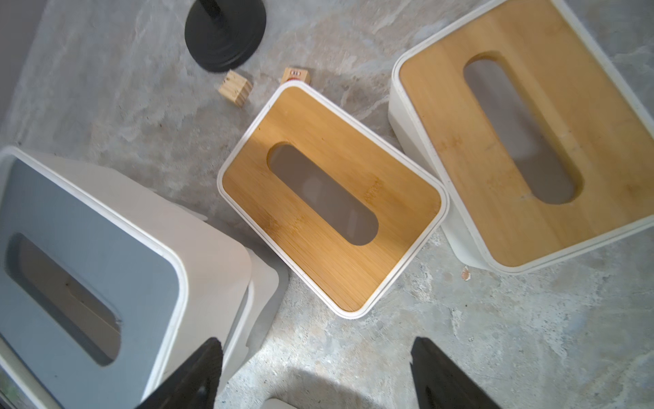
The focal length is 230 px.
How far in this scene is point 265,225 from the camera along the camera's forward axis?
211mm

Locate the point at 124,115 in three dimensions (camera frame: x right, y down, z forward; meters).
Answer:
(-0.293, -0.146, 0.349)

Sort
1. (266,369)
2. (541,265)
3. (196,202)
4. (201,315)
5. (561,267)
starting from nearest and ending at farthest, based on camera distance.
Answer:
(201,315)
(541,265)
(561,267)
(266,369)
(196,202)

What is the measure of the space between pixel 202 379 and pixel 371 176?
16.5cm

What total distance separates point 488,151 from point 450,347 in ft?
0.543

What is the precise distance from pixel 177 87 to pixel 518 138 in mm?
403

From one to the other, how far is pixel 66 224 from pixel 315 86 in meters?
0.255

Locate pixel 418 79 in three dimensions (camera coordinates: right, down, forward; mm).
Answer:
(86, -108, 193)

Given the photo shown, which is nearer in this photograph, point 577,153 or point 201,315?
point 201,315

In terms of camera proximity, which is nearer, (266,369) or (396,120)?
(396,120)

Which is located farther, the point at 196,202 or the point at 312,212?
the point at 196,202

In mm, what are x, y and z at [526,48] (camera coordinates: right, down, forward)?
(160, -120, 175)

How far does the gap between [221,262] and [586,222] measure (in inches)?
9.42

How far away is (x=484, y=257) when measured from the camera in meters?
0.163

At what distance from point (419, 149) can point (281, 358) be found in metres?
0.243

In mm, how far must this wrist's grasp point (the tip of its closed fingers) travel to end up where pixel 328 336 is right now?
163

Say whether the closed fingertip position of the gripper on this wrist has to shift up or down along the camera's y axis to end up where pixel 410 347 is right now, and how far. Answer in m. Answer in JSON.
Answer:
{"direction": "down", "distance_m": 0.068}

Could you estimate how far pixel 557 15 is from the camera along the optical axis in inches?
6.73

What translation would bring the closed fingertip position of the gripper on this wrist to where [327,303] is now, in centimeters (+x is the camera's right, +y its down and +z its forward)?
(0.9, 1.5, 9.2)

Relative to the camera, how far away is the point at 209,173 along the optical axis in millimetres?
301

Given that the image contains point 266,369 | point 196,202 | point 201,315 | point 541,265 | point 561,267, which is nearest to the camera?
point 201,315

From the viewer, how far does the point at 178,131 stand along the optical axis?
0.321 metres

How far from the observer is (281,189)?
0.693 feet

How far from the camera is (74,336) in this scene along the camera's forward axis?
139mm

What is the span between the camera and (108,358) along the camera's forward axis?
13.4 centimetres

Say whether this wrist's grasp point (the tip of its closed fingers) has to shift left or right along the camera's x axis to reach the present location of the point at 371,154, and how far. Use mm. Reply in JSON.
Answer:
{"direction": "right", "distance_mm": 46}

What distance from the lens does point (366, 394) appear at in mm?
229
